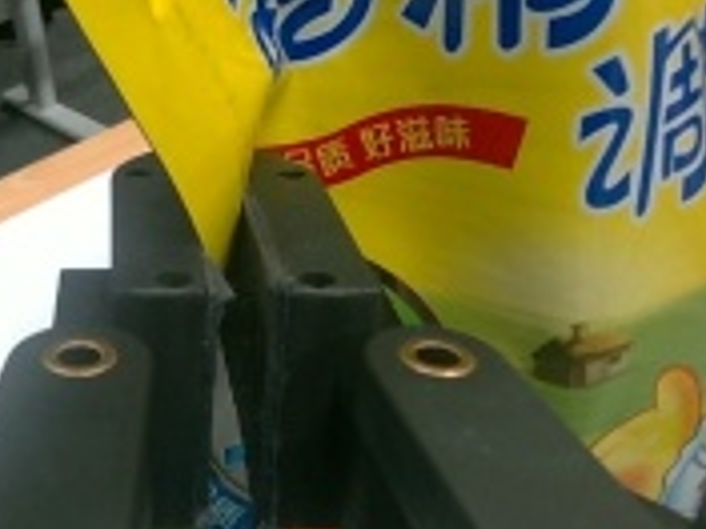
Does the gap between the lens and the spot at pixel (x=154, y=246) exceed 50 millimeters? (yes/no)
Yes

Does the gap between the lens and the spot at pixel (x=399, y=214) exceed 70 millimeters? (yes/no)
Yes

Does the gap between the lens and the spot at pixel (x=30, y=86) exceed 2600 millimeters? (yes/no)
No

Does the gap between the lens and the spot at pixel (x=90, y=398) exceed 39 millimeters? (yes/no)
Yes

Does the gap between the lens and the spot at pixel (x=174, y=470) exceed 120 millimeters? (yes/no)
No

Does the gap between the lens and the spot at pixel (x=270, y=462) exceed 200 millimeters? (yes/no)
No

